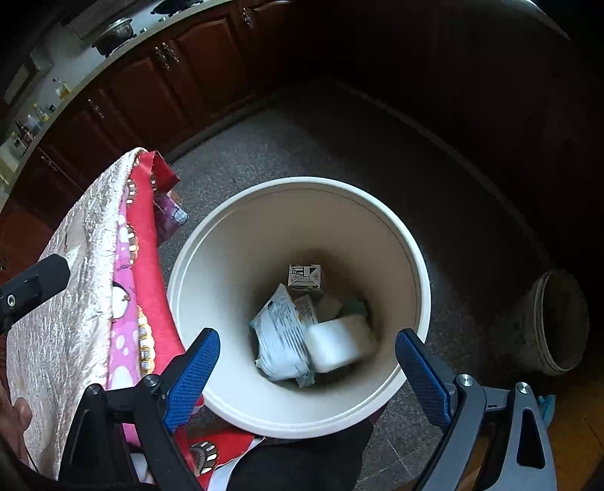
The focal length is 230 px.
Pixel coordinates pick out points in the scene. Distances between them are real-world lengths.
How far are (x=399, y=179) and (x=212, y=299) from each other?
80.8 cm

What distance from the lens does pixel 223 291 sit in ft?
1.03

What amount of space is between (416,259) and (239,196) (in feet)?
0.68

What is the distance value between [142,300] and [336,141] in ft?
3.40

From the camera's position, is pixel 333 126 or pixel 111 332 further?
pixel 333 126

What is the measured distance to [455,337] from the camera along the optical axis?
1.822 ft

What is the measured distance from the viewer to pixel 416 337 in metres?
0.09

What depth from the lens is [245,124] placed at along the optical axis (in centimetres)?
115.4

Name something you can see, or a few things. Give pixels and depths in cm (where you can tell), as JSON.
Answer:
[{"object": "dark pot", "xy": [555, 325]}, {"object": "bin", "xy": [352, 233], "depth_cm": 28.1}, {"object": "speckled floor", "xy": [340, 132], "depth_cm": 97.3}, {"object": "printed snack wrapper", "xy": [279, 336], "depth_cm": 32.6}]

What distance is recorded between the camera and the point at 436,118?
2.370ft

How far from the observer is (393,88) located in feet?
2.67

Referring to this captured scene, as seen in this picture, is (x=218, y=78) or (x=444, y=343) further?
(x=218, y=78)

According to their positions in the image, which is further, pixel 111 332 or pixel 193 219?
pixel 193 219

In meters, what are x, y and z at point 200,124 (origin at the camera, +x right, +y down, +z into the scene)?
(-0.589, -0.815, 1.049)

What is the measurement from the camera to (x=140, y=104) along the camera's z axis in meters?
0.74

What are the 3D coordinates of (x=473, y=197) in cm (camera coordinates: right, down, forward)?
(67.3, -27.2, 70.6)

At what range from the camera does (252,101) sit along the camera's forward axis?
43.41 inches

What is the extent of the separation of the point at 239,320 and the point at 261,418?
0.609ft
